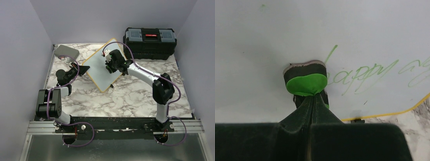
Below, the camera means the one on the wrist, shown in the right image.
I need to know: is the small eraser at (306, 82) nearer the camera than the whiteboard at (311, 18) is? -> no
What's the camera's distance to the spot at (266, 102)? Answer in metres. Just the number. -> 0.184
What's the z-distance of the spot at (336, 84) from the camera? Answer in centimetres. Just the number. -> 17.2
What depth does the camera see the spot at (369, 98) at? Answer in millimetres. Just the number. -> 213
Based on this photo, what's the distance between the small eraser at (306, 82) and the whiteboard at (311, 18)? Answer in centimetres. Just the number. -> 5.2
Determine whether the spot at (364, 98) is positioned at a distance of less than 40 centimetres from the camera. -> yes
